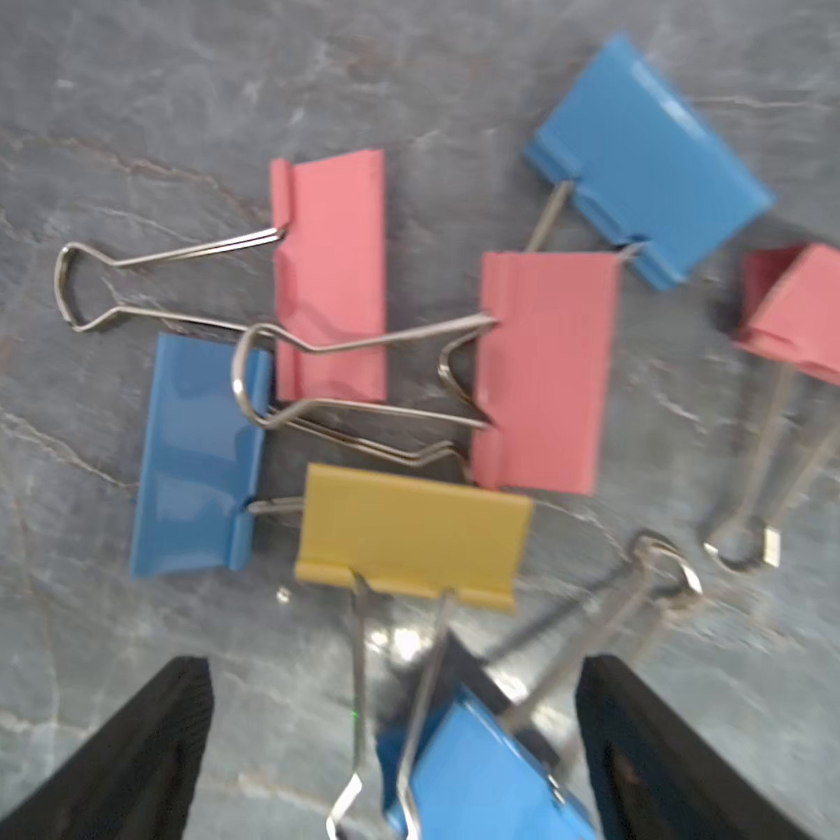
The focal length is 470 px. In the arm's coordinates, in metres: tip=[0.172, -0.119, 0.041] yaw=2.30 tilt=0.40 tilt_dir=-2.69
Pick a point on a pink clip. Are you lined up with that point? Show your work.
Pink clip: pixel (835, 316)
Where the gripper would land: (371, 601)
Offset right in the image: about 0.114 m
Offset up in the image: about 0.069 m
Image right, in the arm's axes = (cos(yaw), sin(yaw)) = (cos(2.30), sin(2.30)) = (-0.666, 0.746)
Image up, in the arm's axes = (-sin(yaw), cos(yaw)) = (-0.746, -0.666)
Move = offset right * image right + offset up * image up = 0.114 * (-0.666, 0.746) + 0.069 * (-0.746, -0.666) = (-0.127, 0.039) m
Target = tip + move = (0.172, -0.119) + (-0.127, 0.039) = (0.045, -0.080) m
Length of the move = sqrt((-0.127)^2 + 0.039^2) = 0.133 m
Lined up (within 0.02 m)? 0.133 >= 0.02, so no
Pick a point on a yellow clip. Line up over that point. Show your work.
Yellow clip: pixel (429, 537)
Where the gripper would land: (371, 601)
Offset right in the image: about 0.012 m
Offset up in the image: about 0.022 m
Image right, in the arm's axes = (cos(yaw), sin(yaw)) = (cos(2.30), sin(2.30)) = (-0.666, 0.746)
Image up, in the arm's axes = (-sin(yaw), cos(yaw)) = (-0.746, -0.666)
Move = offset right * image right + offset up * image up = 0.012 * (-0.666, 0.746) + 0.022 * (-0.746, -0.666) = (-0.024, -0.006) m
Target = tip + move = (0.172, -0.119) + (-0.024, -0.006) = (0.148, -0.125) m
Length of the move = sqrt((-0.024)^2 + (-0.006)^2) = 0.025 m
Already lined up (within 0.02 m)? 0.025 >= 0.02, so no
